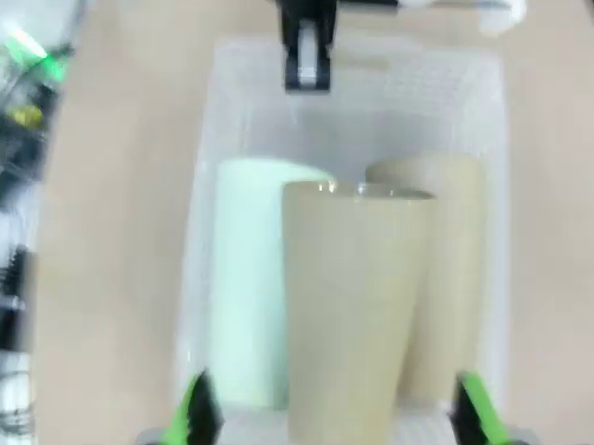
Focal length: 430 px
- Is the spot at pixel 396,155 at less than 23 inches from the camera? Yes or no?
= Yes.
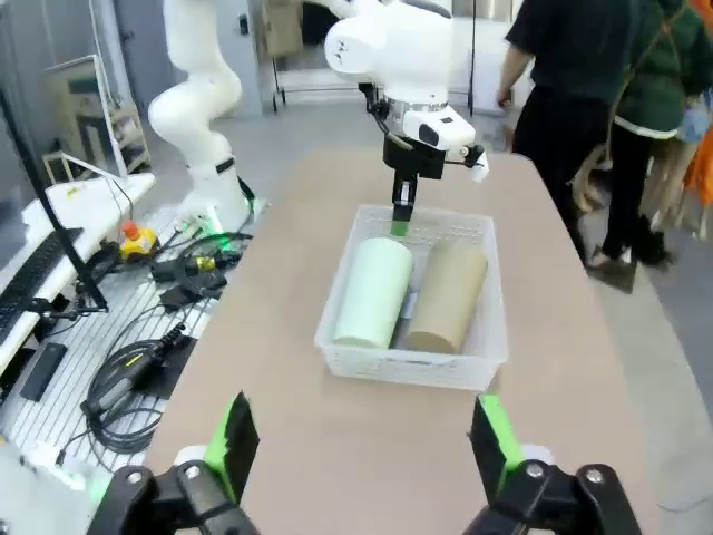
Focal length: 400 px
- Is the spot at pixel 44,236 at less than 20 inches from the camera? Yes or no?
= No.
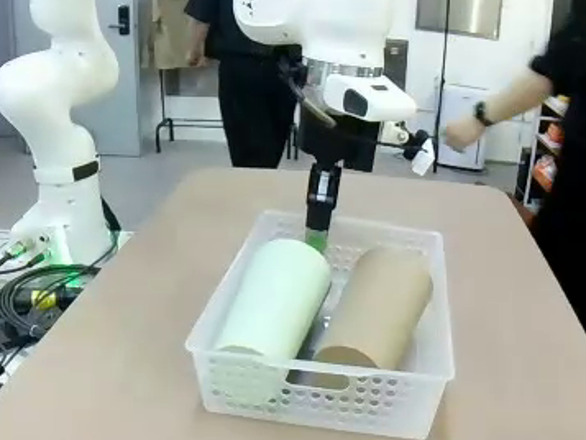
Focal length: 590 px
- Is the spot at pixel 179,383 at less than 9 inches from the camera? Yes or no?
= No.
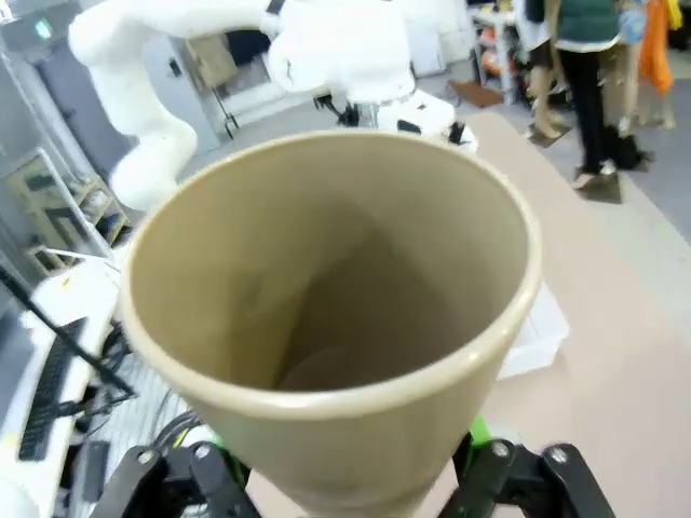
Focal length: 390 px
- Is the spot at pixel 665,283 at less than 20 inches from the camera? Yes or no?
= No.
